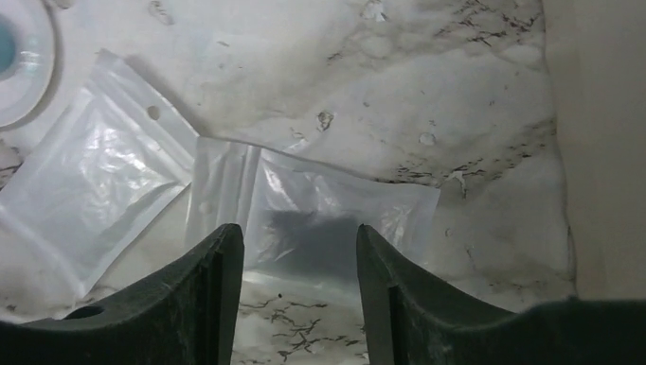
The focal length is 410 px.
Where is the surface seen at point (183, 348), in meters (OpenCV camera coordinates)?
(-0.028, 0.033, 0.081)

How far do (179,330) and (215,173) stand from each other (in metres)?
0.100

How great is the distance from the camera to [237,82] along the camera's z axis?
165 mm

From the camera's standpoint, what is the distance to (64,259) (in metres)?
0.185

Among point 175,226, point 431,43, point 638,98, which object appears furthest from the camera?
point 175,226

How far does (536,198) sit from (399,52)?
79mm

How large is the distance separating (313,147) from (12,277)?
15.7 centimetres

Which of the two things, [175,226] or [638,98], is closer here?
[638,98]

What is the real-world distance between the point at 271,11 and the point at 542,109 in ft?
0.364

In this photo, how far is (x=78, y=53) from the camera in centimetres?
16.8

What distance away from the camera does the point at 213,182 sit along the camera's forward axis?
0.173m

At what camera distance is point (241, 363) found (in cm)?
18.8

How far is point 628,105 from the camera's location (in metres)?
0.129

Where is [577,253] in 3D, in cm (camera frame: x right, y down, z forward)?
(9.9, 2.8, 16.1)

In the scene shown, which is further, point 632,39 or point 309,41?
point 309,41

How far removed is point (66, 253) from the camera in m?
0.184

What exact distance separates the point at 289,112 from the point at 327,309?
86 mm

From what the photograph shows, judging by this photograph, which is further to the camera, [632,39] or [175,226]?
[175,226]

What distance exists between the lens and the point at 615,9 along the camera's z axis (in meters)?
0.129

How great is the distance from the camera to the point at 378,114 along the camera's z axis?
0.163 meters

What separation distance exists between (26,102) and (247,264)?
0.117 metres

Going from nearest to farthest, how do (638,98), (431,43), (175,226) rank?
(638,98) < (431,43) < (175,226)

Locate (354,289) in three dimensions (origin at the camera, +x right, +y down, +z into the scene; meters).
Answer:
(0.013, 0.046, 0.177)
